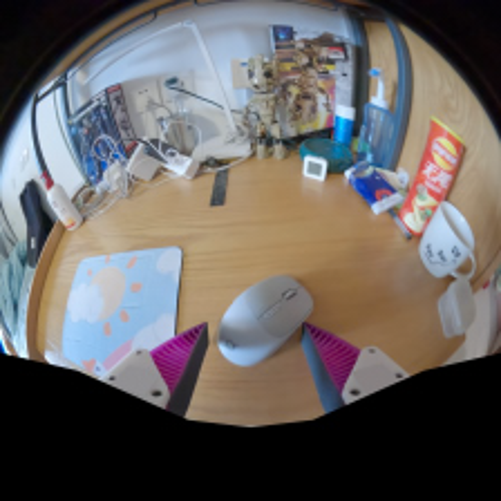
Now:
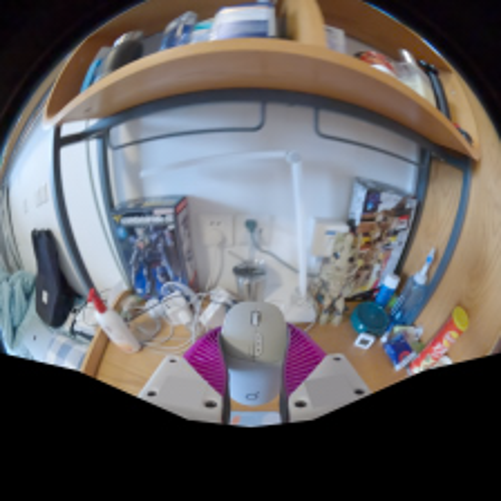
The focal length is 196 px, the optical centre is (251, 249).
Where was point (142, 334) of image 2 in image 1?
[86, 208]
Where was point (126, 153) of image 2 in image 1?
[78, 81]
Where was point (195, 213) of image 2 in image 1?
[128, 91]
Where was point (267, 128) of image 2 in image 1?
[176, 20]
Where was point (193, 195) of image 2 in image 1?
[125, 80]
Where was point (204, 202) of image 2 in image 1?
[133, 80]
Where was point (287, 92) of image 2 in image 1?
out of view
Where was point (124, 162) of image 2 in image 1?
[77, 84]
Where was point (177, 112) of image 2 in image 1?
out of view
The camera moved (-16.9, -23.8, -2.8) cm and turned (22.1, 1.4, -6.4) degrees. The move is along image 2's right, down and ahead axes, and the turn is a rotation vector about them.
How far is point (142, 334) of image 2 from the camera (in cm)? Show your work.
In image 1: (86, 208)
Lens distortion: too large to triangulate
Estimated depth ≈ 43.2 cm
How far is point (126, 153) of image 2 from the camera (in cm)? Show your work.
In image 1: (78, 81)
Lens distortion: too large to triangulate
Estimated depth ≈ 38.4 cm
